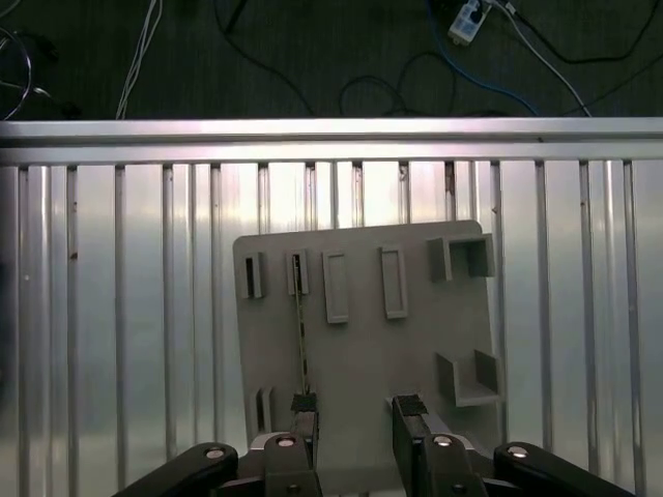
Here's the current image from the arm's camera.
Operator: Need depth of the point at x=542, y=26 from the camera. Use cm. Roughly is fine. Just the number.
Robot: 122
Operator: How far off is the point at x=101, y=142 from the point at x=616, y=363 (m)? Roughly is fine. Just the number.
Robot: 0.48
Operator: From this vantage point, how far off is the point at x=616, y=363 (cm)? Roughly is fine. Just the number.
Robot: 35
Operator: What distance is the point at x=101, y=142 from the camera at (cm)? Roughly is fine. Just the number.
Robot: 35
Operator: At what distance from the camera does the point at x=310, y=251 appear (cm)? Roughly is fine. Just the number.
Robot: 33
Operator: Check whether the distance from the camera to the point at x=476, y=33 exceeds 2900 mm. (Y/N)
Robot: N
